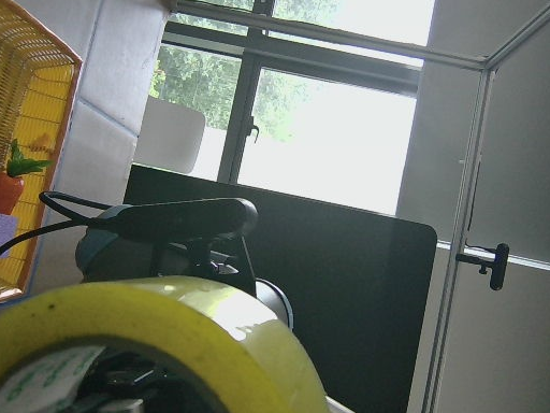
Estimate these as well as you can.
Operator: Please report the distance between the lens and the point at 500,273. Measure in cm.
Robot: The range from the camera to the point at 500,273 is 137.2 centimeters.
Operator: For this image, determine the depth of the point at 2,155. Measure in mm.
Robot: The point at 2,155 is at a depth of 781 millimeters.
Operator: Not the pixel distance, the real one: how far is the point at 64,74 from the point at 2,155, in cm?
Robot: From the point at 64,74 to the point at 2,155 it is 16.4 centimeters.
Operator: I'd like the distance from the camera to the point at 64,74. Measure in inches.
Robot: The estimated depth of the point at 64,74 from the camera is 32.6 inches.
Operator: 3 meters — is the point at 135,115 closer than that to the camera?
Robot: yes
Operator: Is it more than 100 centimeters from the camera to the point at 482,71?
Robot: yes
